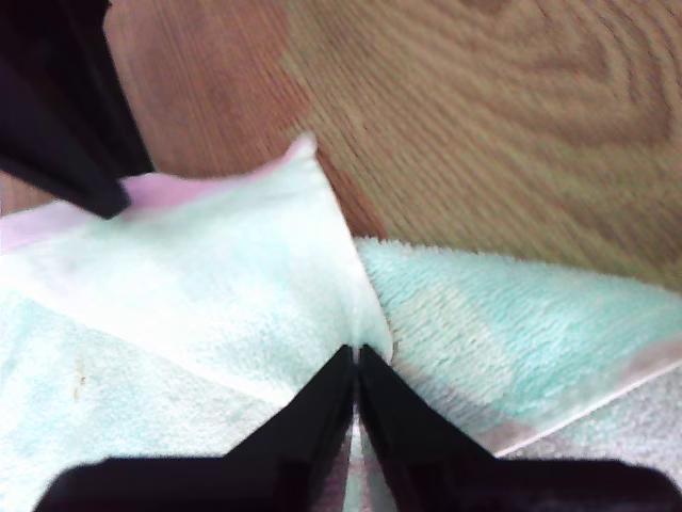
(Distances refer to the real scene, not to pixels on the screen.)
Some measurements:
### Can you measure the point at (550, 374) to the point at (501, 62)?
Approx. 8.9 centimeters.

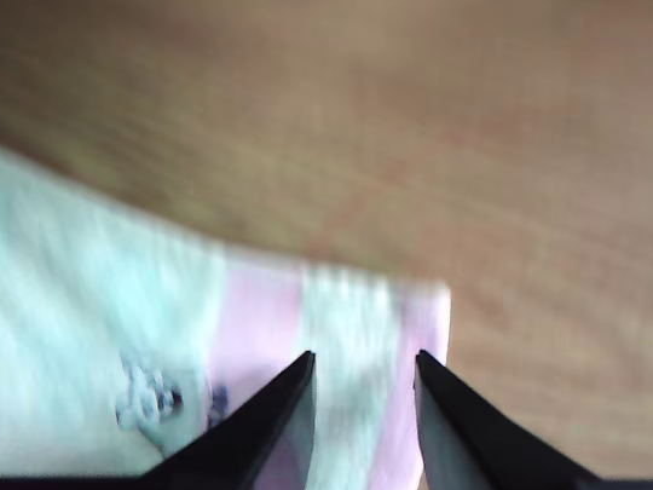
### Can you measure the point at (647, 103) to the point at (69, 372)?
Approx. 18.0 centimeters.

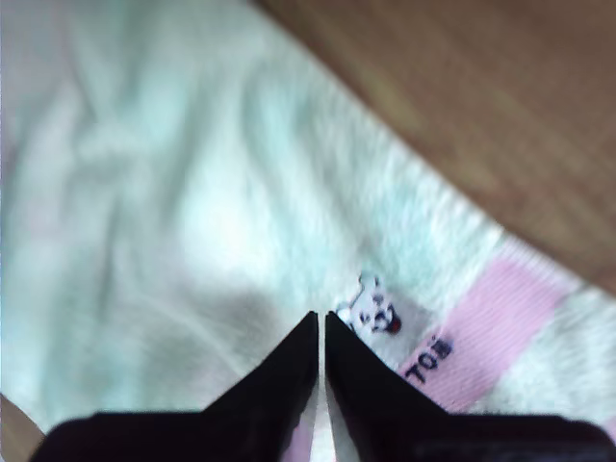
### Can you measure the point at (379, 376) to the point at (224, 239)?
Approx. 10.0 centimeters.

